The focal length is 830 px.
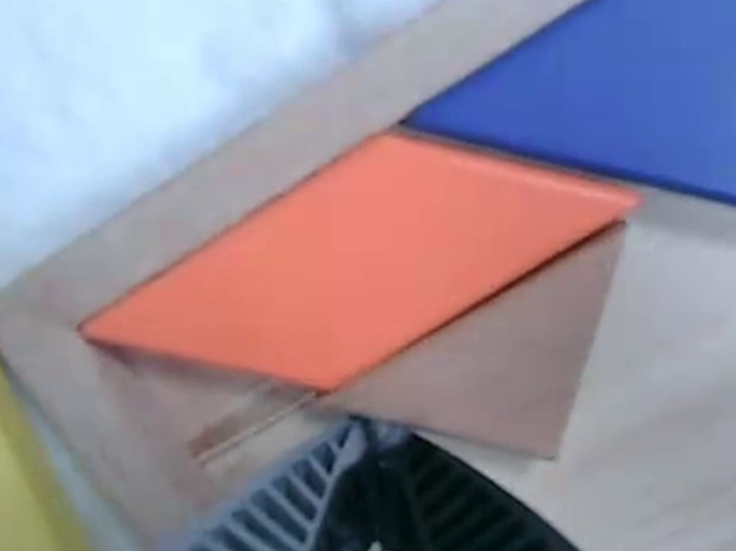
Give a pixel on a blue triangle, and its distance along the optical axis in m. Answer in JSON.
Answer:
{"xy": [678, 75], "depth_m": 0.097}

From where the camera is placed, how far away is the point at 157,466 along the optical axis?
11.6 cm

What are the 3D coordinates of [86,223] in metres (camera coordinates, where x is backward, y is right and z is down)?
(-0.110, -0.037, -0.007)

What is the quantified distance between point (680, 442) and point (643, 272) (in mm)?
25

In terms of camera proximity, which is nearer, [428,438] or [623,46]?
[623,46]

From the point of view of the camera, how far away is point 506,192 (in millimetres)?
102

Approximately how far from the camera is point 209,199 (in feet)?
0.343

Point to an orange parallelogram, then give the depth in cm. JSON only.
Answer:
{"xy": [369, 247], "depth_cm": 10.5}

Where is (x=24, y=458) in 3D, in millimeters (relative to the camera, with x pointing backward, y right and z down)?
(-117, -47, 25)

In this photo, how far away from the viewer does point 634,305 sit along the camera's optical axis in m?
0.109

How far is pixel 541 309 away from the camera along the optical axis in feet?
0.352

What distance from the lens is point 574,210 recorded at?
102mm

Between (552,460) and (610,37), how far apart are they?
0.057m

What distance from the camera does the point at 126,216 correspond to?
0.107 m

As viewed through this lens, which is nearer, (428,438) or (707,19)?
(707,19)

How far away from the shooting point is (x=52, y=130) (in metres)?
0.108

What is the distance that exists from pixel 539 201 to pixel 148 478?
6.5cm
